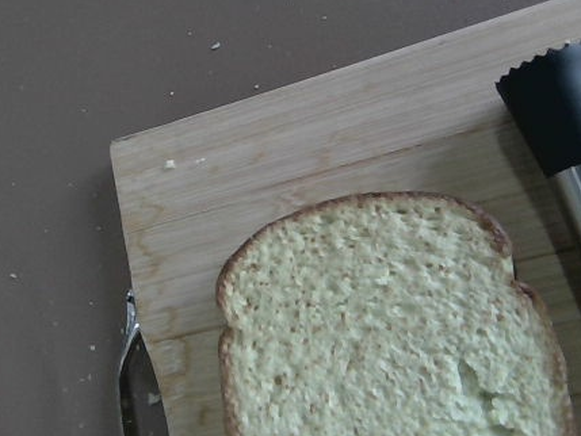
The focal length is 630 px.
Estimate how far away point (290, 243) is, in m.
0.219
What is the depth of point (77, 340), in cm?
27.8
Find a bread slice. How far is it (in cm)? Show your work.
Position in the image: (394, 367)
Edge pixels: (220, 347), (558, 347)
Apparent size = 558 - 220 = 338 px
Actual size ≈ 11.1 cm
Distance = focal length * actual size / apparent size = 630 * 11.1 / 338 = 20.7 cm
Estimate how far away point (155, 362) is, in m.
0.247
